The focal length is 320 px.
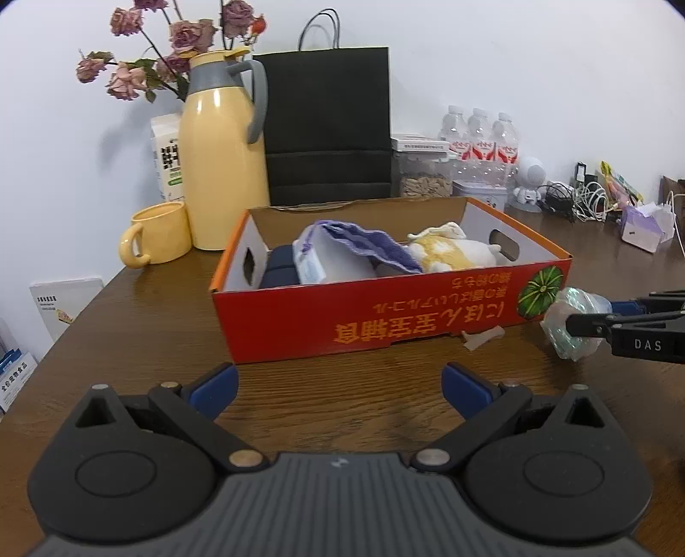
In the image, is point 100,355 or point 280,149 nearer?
point 100,355

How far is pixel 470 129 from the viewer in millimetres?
614

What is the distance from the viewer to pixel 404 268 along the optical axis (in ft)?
0.81

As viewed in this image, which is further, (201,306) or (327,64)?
(327,64)

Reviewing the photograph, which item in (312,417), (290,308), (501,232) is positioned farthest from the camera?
(501,232)

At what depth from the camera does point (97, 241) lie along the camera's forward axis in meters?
0.71

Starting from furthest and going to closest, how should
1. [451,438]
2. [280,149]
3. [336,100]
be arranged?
[280,149], [336,100], [451,438]

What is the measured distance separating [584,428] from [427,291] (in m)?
0.18

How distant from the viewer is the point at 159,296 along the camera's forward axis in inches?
14.10

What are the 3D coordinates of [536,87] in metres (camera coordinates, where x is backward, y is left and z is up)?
(-0.566, -0.486, 0.492)

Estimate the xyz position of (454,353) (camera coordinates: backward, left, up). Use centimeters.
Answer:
(-25.5, -9.7, -5.7)

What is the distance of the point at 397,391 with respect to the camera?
8.79 inches

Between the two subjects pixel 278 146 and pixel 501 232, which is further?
pixel 278 146

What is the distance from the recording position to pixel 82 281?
0.76m

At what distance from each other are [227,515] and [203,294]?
349 millimetres

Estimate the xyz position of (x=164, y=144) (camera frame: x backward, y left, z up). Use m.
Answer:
(-0.456, 0.305, 0.246)

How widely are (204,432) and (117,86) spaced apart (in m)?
0.56

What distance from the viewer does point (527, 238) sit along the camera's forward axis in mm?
321

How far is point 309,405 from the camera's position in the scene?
215 mm

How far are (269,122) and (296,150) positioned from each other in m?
0.08

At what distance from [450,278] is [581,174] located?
2.471 ft

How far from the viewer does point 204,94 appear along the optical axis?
14.69 inches

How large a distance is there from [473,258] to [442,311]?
101 millimetres
